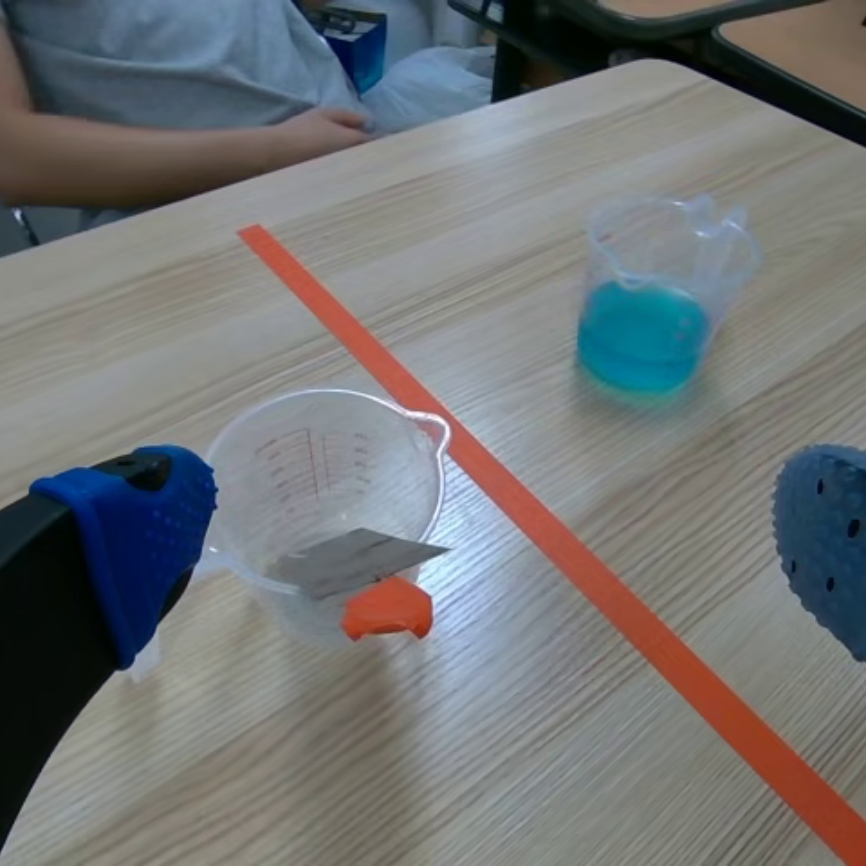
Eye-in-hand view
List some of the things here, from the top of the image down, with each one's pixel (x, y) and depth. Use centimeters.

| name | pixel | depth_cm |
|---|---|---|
| blue box | [358, 38] | 197.7 |
| measuring cup with blue liquid | [664, 275] | 44.5 |
| clear plastic measuring cup | [294, 471] | 32.2 |

